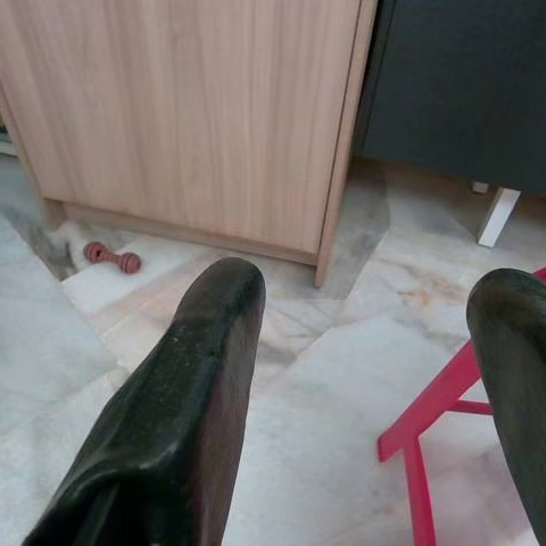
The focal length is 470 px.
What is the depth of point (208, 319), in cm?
7.5
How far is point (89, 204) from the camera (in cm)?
86.4
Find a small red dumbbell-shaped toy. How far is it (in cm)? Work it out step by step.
Position in the image: (97, 253)
Endpoints: (84, 248), (140, 266)
Apparent span = √((140 − 84)² + (266 − 248)²) = 59 px
Actual span ≈ 11.4 cm
Depth = focal length × actual span / apparent span = 470 × 11.4 / 59 = 90.8 cm
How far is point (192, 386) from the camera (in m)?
0.061
